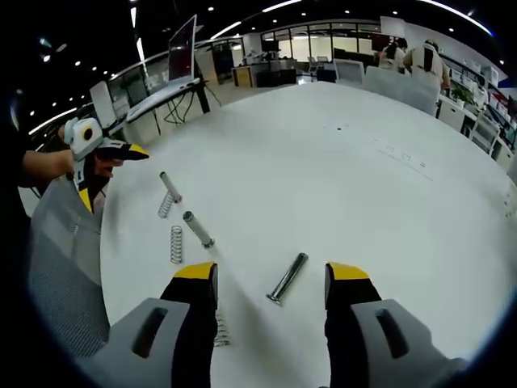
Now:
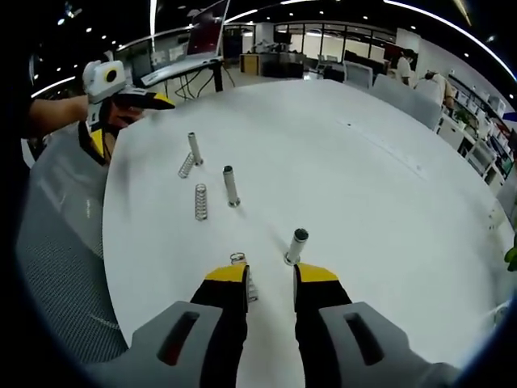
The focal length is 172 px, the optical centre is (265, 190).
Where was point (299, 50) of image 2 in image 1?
[289, 55]
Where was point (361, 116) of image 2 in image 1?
[354, 116]
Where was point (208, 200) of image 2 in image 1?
[184, 242]
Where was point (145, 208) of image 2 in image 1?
[132, 251]
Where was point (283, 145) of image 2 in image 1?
[265, 168]
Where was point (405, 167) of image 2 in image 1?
[409, 168]
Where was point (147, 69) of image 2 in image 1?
[142, 95]
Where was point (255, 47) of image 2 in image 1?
[245, 59]
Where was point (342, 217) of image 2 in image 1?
[331, 249]
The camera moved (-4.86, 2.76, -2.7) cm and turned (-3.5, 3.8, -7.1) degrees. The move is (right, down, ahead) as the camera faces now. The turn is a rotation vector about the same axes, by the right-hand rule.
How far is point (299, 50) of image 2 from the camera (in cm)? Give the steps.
In image 1: (289, 55)
Lens distortion: too large to triangulate
Estimated depth ≈ 429.0 cm
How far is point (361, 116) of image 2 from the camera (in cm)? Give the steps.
In image 1: (354, 116)
Lens distortion: too large to triangulate
Estimated depth ≈ 46.4 cm
